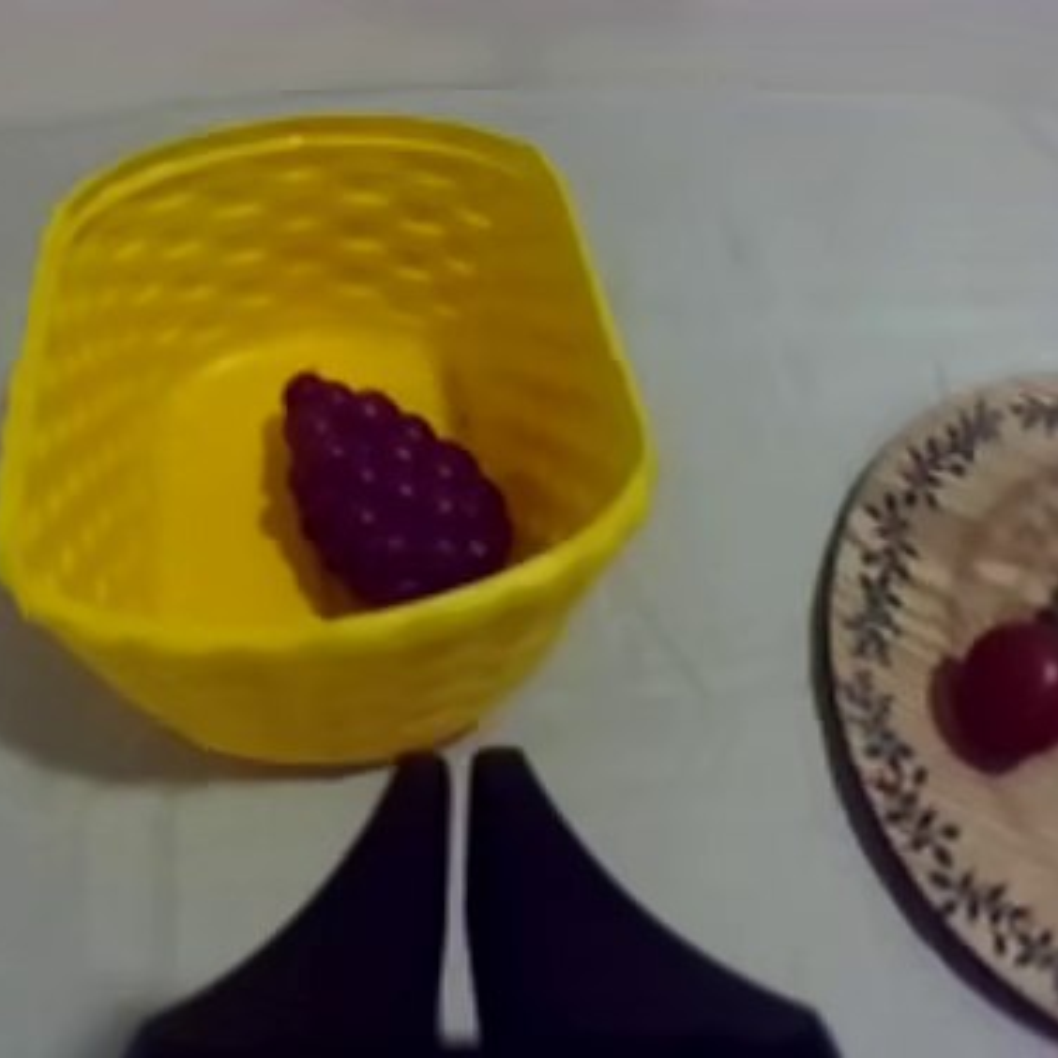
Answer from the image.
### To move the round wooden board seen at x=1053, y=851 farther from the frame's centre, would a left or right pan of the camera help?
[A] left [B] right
A

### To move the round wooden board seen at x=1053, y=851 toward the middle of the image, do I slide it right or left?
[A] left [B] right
A

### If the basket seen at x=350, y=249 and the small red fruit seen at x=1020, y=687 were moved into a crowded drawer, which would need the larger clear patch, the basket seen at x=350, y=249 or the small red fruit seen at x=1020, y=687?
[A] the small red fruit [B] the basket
B

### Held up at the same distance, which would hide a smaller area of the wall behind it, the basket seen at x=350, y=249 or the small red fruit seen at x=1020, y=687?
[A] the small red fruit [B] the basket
A

